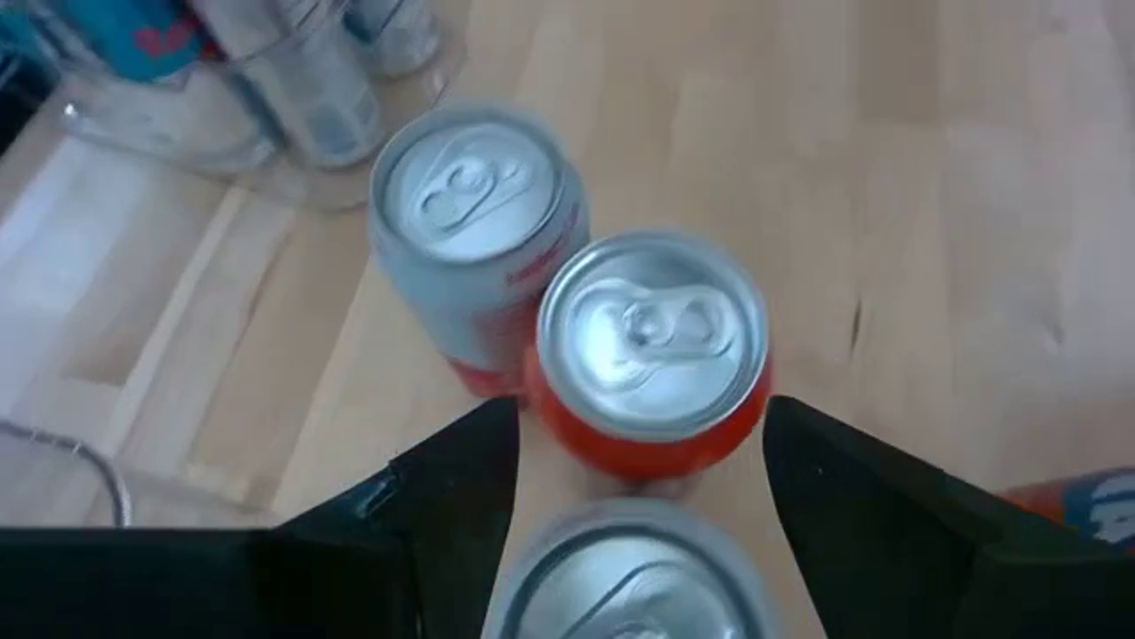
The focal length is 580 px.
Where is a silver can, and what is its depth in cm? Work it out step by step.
Position in the image: (632, 574)
Endpoints: (511, 568), (754, 568)
Size in pixels = 754 - 511 = 243 px
Physical size: about 5.0 cm
Distance = focal length * physical size / size in pixels = 580 * 5.0 / 243 = 11.9 cm
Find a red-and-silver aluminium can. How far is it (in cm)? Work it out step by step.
Position in the image: (479, 203)
Endpoints: (406, 297), (578, 177)
Size in pixels = sqrt((578 - 406)^2 + (297 - 177)^2) = 210 px
Physical size: about 5.8 cm
Distance = focal length * physical size / size in pixels = 580 * 5.8 / 210 = 16.0 cm
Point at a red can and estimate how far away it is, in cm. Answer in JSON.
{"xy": [1086, 503], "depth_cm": 15.8}
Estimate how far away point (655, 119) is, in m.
0.31
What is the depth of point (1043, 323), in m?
0.26
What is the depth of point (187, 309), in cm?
28.2
